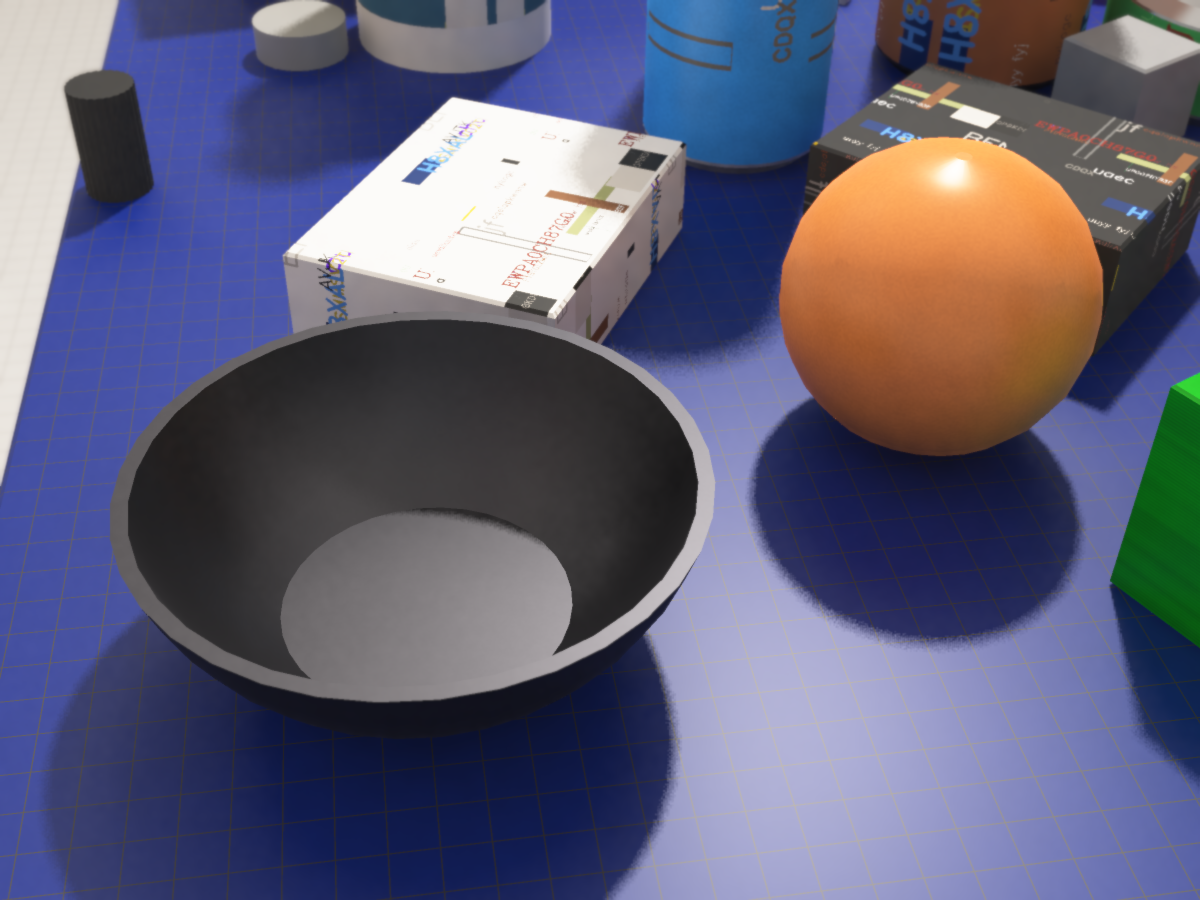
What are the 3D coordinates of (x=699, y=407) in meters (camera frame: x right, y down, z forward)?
(0.023, -0.010, 0.341)

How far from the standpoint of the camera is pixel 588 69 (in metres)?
0.481

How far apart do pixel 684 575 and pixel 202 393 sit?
0.102m

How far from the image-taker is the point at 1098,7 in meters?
0.527

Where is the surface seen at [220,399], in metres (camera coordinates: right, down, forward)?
(-0.073, -0.010, 0.288)

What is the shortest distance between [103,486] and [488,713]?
0.411 feet

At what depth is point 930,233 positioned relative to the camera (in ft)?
0.939

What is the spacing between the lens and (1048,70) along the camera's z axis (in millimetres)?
465

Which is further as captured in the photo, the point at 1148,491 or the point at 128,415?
the point at 128,415

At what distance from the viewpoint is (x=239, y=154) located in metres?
0.433

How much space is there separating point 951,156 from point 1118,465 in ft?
0.268

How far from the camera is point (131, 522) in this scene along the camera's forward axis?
257 mm

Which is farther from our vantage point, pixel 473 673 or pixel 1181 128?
pixel 1181 128

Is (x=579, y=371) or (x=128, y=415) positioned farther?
(x=128, y=415)

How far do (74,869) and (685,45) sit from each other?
0.868 ft

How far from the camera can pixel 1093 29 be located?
44.0 centimetres

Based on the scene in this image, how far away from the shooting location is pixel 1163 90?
1.406 ft
